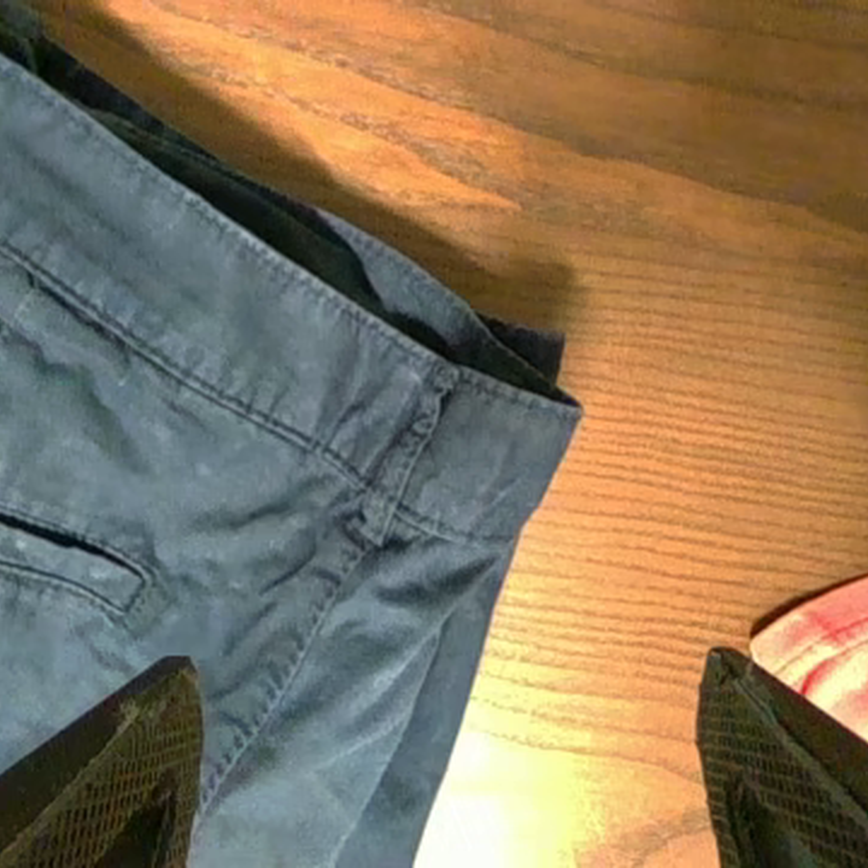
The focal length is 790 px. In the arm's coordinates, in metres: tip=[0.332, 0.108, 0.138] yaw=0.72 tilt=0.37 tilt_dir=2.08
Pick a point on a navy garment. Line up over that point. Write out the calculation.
Navy garment: at (169, 435)
Spot straight below the gripper: (408, 516)
Offset right in the picture ~ -0.071 m
Offset up in the picture ~ 0.025 m
Picture right, in the arm's axes = (cos(yaw), sin(yaw)) = (cos(0.72), sin(0.72)) = (0.752, 0.659)
Picture up, in the arm's axes = (-sin(yaw), cos(yaw)) = (-0.659, 0.752)
Move = offset right * picture right + offset up * picture up = -0.071 * (0.752, 0.659) + 0.025 * (-0.659, 0.752) = (-0.070, -0.028) m
Target = tip + move = (0.332, 0.108) + (-0.070, -0.028) = (0.262, 0.080) m
Length of the move = sqrt((-0.070)**2 + (-0.028)**2) = 0.075 m
Lined up before moving (within 0.02 m)? 0.075 >= 0.02, so no
